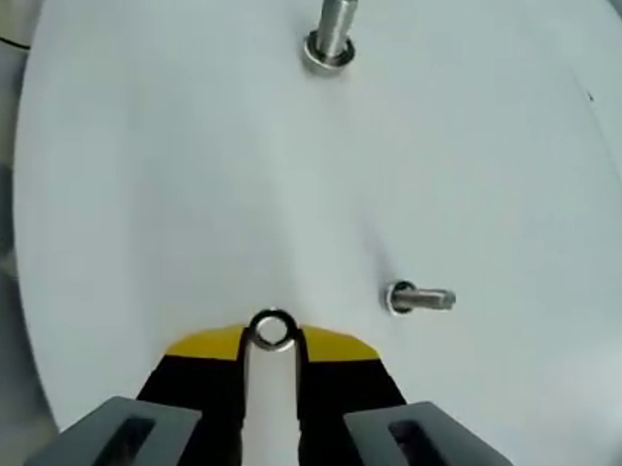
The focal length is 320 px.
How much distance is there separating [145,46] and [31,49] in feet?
0.44

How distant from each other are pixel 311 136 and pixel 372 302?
4.16 inches

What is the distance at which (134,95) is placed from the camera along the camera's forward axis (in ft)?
0.60

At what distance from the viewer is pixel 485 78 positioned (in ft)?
0.74

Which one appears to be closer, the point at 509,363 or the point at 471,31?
the point at 509,363

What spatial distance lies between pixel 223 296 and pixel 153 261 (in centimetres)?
4.5

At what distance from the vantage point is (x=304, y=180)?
0.615 feet

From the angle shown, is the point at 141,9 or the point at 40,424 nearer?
the point at 40,424

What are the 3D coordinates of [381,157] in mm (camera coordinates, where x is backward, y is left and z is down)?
(-197, -46, -46)

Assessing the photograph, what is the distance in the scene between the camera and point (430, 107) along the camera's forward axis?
0.21m

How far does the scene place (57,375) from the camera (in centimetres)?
14.4

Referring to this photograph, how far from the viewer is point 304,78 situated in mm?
200

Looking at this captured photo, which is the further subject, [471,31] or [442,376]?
[471,31]

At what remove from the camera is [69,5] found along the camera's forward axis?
18.7 cm

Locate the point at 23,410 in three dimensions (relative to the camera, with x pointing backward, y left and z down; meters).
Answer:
(-0.132, 0.187, 0.138)

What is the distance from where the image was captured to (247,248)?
176mm

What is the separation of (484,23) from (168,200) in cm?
33.3
